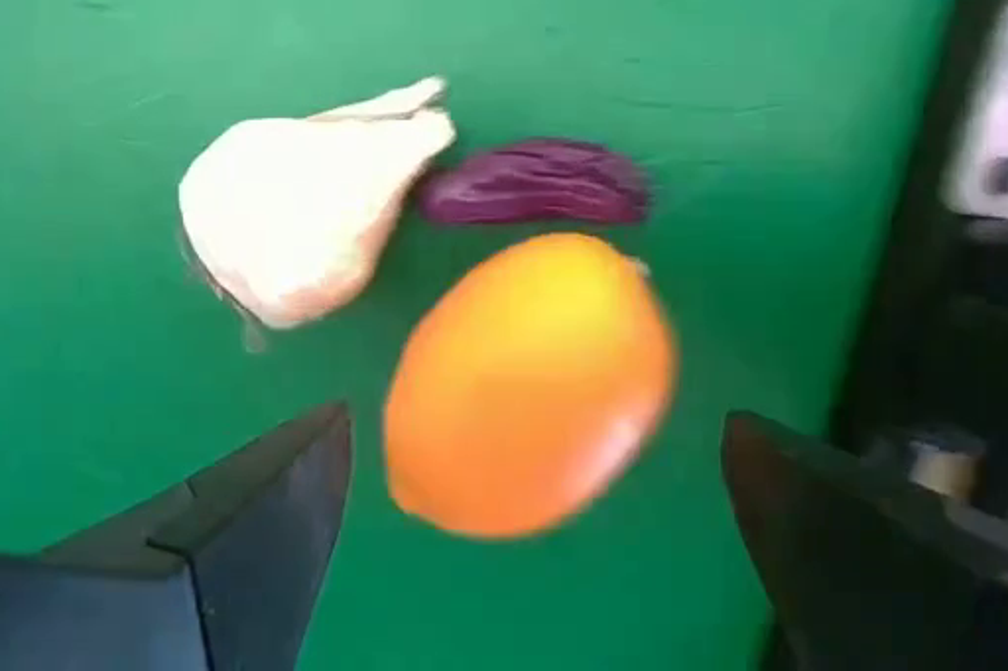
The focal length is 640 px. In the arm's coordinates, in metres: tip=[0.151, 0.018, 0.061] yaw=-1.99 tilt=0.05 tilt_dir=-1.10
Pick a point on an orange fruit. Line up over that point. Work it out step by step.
Orange fruit: at (532, 384)
Going straight down, the gripper lands at: (538, 391)
Offset right in the picture ≈ 0.000 m
Offset up in the picture ≈ 0.001 m
Picture right, in the arm's axes = (cos(yaw), sin(yaw)) = (cos(-1.99), sin(-1.99)) = (-0.407, -0.913)
Picture up, in the arm's axes = (-sin(yaw), cos(yaw)) = (0.913, -0.407)
Move = offset right × picture right + offset up × picture up = 0.000 × (-0.407, -0.913) + 0.001 × (0.913, -0.407) = (0.001, 0.000) m
Target = tip + move = (0.151, 0.018) + (0.001, 0.000) = (0.152, 0.018) m
Distance to move = √(0.001² + 0.000²) = 0.001 m
Lined up before moving (within 0.02 m)? 0.001 < 0.02, so yes
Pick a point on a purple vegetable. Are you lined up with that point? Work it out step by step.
Purple vegetable: at (550, 178)
Going straight down, the gripper lands at: (538, 391)
Offset right in the picture ≈ 0.007 m
Offset up in the picture ≈ 0.036 m
Picture right, in the arm's axes = (cos(yaw), sin(yaw)) = (cos(-1.99), sin(-1.99)) = (-0.407, -0.913)
Picture up, in the arm's axes = (-sin(yaw), cos(yaw)) = (0.913, -0.407)
Move = offset right × picture right + offset up × picture up = 0.007 × (-0.407, -0.913) + 0.036 × (0.913, -0.407) = (0.030, -0.021) m
Target = tip + move = (0.151, 0.018) + (0.030, -0.021) = (0.181, -0.003) m
Distance to move = √(0.030² + (-0.021)²) = 0.037 m
Lined up (within 0.02 m)? 0.037 ≥ 0.02, so no
